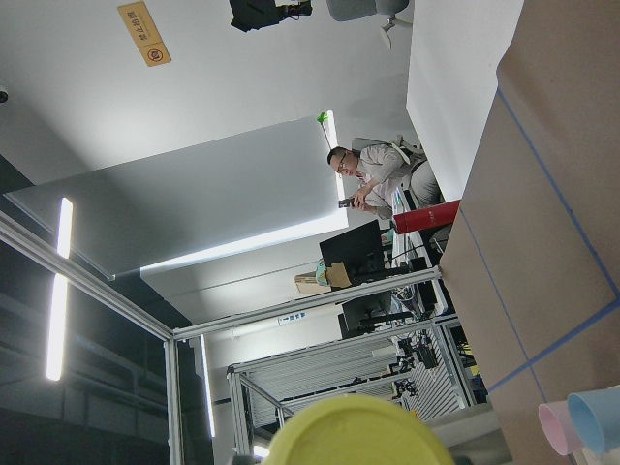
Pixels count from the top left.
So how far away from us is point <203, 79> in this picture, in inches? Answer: 117.3 in
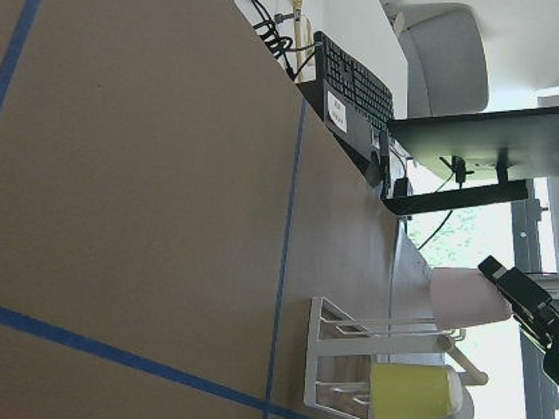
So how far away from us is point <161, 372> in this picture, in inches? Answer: 20.5 in
